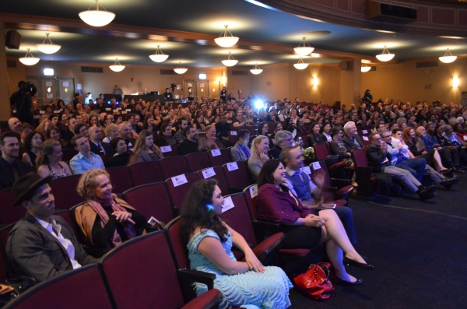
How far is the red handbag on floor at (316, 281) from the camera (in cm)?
247.3
